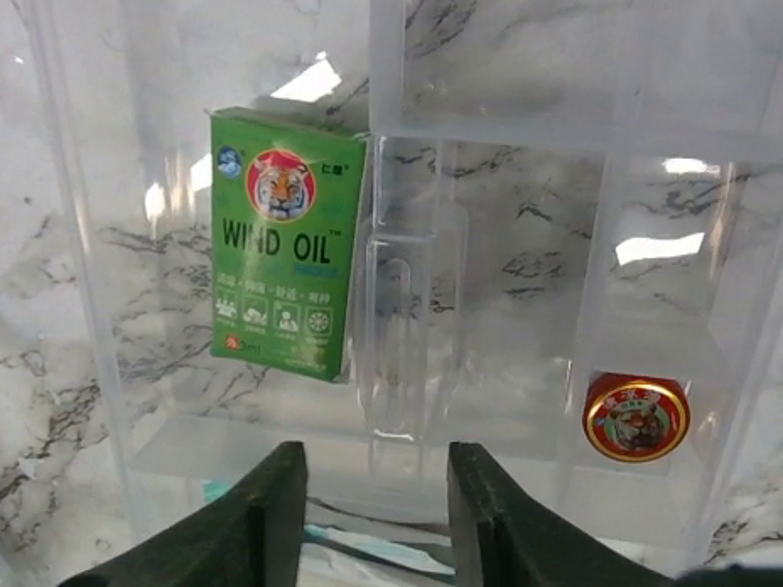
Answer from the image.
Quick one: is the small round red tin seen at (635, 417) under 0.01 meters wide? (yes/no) no
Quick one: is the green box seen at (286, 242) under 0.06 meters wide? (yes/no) yes
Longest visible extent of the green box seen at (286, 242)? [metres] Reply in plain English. The real-world length of the green box seen at (286, 242) comes to approximately 0.055 meters.
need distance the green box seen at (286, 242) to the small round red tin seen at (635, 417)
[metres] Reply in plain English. The segment joining the green box seen at (286, 242) and the small round red tin seen at (635, 417) has a length of 0.094 meters.
